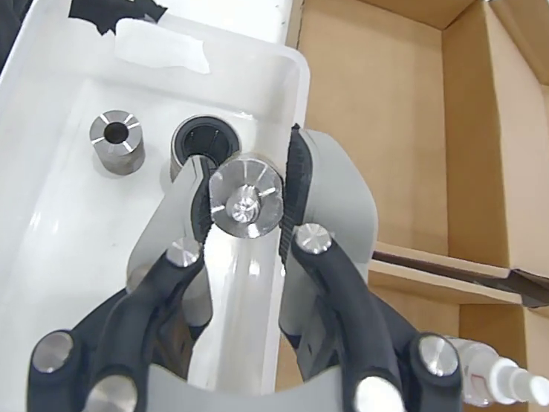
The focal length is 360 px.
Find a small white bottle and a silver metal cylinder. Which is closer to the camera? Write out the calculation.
Small white bottle: at (489, 376), depth ≈ 20.8 cm
Silver metal cylinder: at (116, 139), depth ≈ 28.2 cm
Compare the depths: 20.8 < 28.2
Closer to the camera: small white bottle
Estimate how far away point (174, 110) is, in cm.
34.1
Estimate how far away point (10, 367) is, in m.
0.25
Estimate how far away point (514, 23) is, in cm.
42.7
